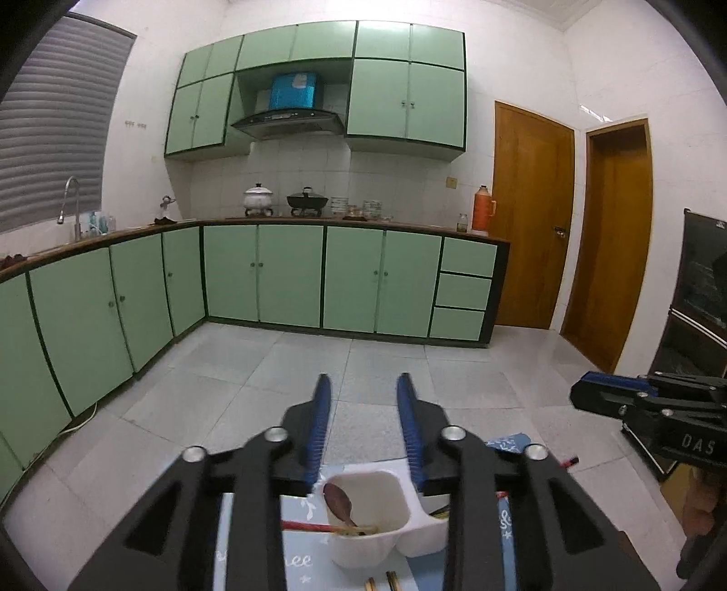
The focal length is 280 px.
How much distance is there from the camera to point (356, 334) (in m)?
1.902

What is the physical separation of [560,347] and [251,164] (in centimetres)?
308.6

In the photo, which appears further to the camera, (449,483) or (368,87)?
(368,87)

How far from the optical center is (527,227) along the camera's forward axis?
80.38 inches

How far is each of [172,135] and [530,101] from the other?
3.080 meters

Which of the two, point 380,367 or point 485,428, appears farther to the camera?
point 380,367

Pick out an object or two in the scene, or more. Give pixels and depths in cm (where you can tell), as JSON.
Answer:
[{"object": "blue patterned mat", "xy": [296, 559]}, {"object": "dark brown spoon", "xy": [339, 503], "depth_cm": 20.1}, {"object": "white two-compartment holder", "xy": [364, 541], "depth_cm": 16.5}]

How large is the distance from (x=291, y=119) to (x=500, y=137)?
1657 mm

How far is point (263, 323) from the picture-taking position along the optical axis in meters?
1.913

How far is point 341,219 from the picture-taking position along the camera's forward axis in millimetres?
1685

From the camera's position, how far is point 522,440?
429mm

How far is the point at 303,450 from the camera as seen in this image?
73 millimetres

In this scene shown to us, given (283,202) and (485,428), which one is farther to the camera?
(283,202)

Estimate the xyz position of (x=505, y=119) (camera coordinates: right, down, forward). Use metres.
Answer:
(1.211, -1.613, 1.726)

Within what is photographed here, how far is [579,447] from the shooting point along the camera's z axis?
91.5cm

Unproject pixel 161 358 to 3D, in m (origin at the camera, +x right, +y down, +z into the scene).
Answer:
(-1.243, 0.300, 1.374)

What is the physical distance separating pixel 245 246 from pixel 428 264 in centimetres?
121.1

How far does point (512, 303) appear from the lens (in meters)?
2.288
